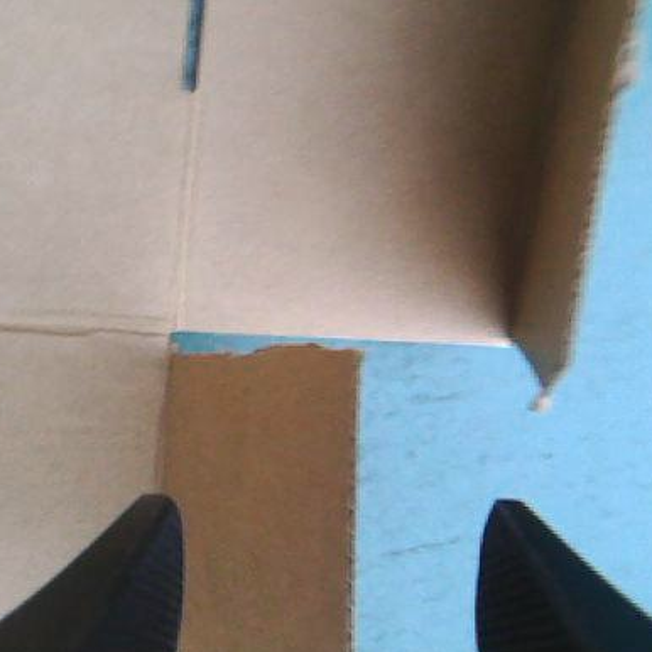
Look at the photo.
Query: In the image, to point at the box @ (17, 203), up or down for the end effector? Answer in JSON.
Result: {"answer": "up"}
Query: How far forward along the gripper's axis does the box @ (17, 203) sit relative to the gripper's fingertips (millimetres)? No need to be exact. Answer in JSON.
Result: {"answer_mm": 96}
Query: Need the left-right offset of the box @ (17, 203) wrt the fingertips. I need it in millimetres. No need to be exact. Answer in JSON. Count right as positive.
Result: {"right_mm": -75}
